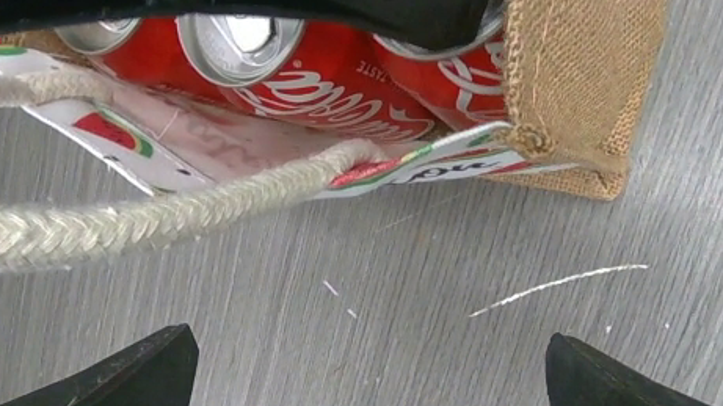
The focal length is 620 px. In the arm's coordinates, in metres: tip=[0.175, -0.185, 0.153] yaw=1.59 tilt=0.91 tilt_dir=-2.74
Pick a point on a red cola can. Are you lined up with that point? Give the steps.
Red cola can: at (312, 74)
Going straight down, the gripper lands at: (506, 294)
Offset right in the image ≈ -0.035 m
Offset up in the image ≈ 0.075 m
Image right, in the arm's axes = (cos(yaw), sin(yaw)) = (cos(1.59), sin(1.59)) = (-0.019, 1.000)
Image up, in the arm's axes = (-sin(yaw), cos(yaw)) = (-1.000, -0.019)
Move = offset right × image right + offset up × image up = -0.035 × (-0.019, 1.000) + 0.075 × (-1.000, -0.019) = (-0.074, -0.036) m
Goal = tip + move = (0.175, -0.185) + (-0.074, -0.036) = (0.101, -0.221) m
Length of the move = √((-0.074)² + (-0.036)²) = 0.082 m
Lined up (within 0.02 m)? 0.082 ≥ 0.02, so no
